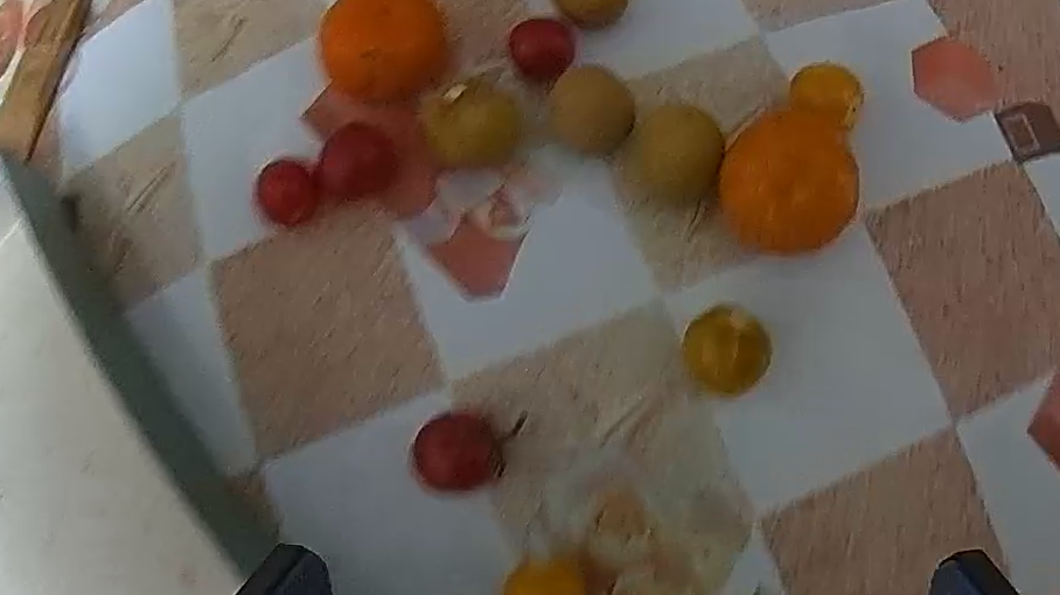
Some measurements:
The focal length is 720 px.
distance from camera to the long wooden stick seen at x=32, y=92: 21 cm
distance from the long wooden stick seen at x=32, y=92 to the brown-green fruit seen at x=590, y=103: 24 cm
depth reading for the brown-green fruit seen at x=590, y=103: 19 cm
